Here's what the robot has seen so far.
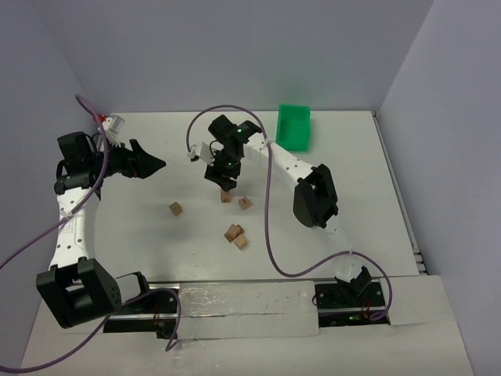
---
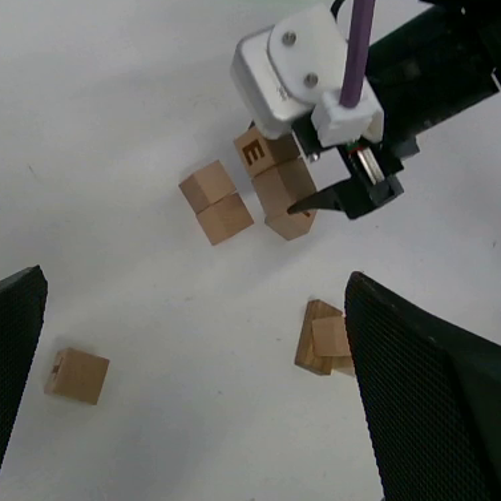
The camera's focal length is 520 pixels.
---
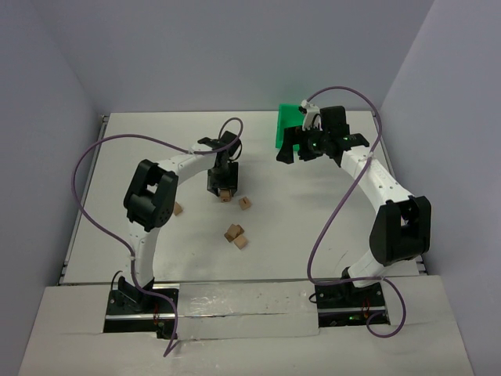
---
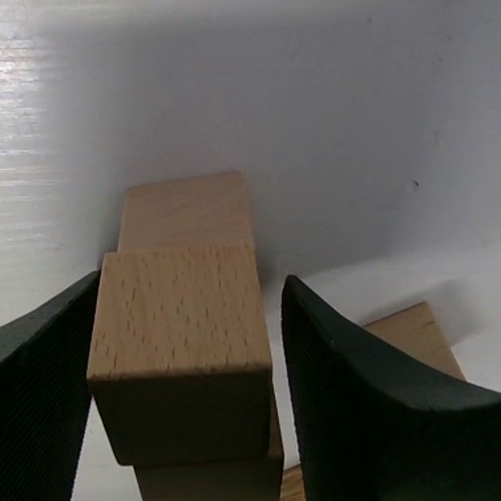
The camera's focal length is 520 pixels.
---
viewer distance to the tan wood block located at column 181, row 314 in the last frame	8.9 centimetres.
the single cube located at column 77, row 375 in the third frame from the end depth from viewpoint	33.4 centimetres.
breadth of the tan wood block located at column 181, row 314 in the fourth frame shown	2.9 centimetres.
